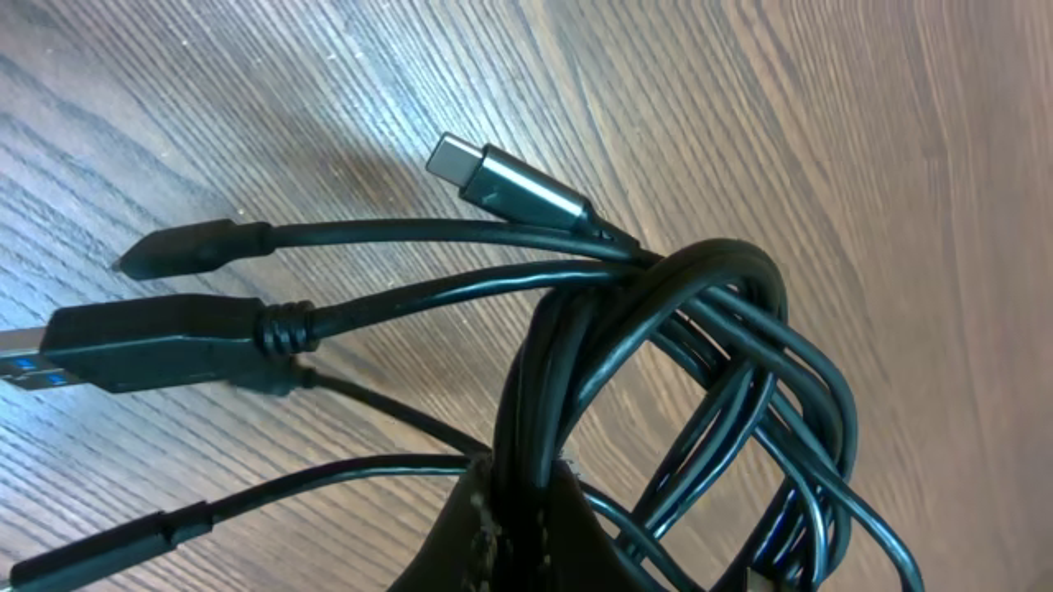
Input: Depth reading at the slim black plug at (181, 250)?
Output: 106 millimetres
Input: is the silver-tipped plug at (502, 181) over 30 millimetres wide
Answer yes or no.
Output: No
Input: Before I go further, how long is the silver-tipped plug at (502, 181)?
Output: 34 millimetres
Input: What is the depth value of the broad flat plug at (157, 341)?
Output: 103 millimetres
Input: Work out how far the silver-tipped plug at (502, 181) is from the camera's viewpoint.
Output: 95 millimetres
